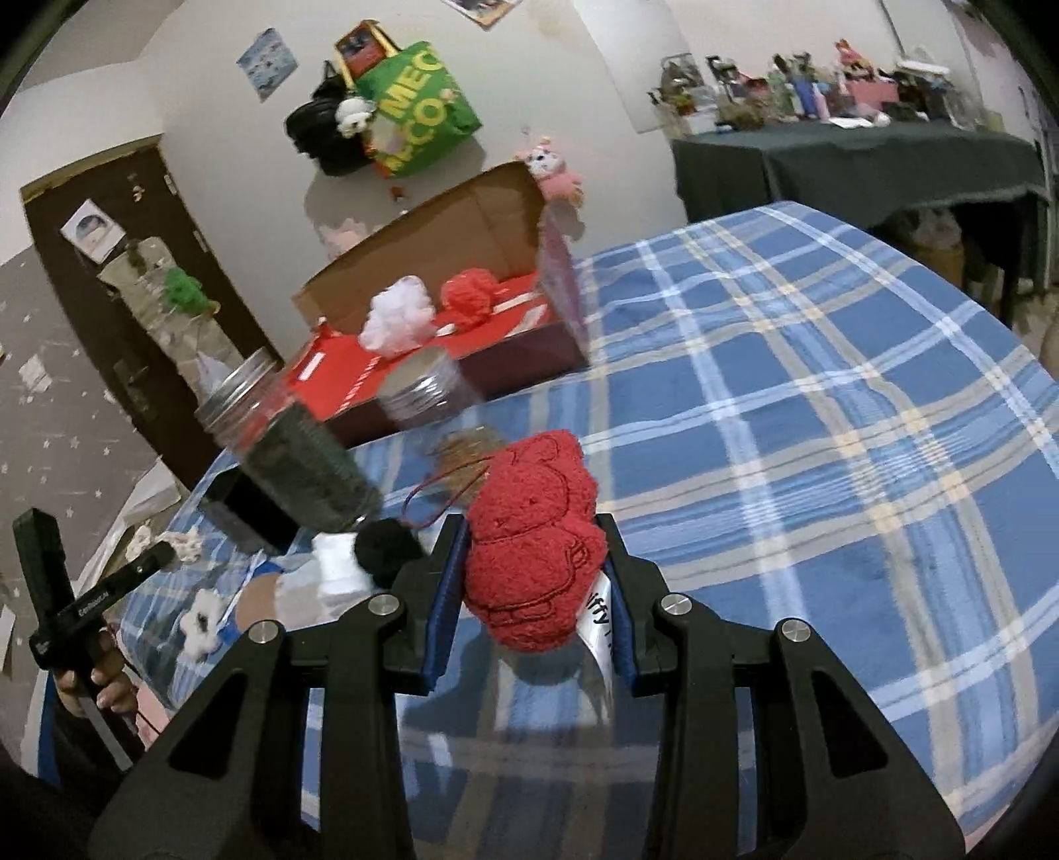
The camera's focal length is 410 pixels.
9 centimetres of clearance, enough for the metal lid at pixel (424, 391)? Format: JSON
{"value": true}
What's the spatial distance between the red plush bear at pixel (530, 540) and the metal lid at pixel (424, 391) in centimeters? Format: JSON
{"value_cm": 10.0}
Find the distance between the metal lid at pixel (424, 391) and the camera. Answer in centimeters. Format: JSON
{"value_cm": 17.5}
